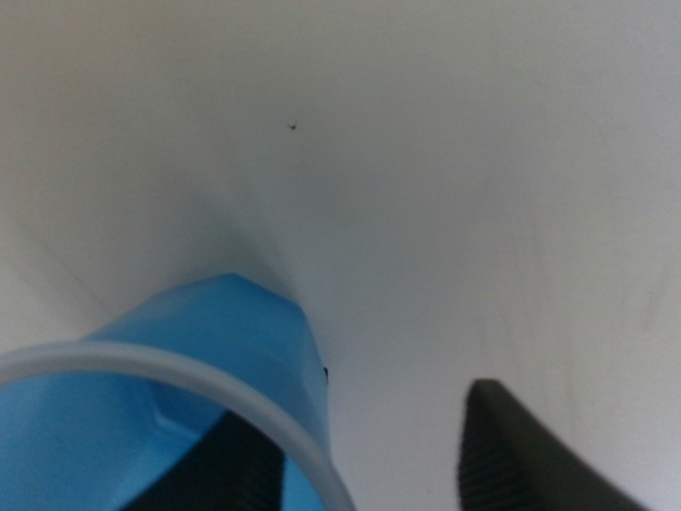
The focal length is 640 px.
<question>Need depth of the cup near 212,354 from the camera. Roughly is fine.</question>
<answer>13 centimetres</answer>
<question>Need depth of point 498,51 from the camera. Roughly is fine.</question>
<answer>14 centimetres</answer>
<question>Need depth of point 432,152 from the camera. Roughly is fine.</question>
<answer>14 centimetres</answer>
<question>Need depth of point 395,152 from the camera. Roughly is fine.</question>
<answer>14 centimetres</answer>
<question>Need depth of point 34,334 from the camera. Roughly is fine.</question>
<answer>15 centimetres</answer>
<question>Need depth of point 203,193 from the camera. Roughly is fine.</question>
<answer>14 centimetres</answer>
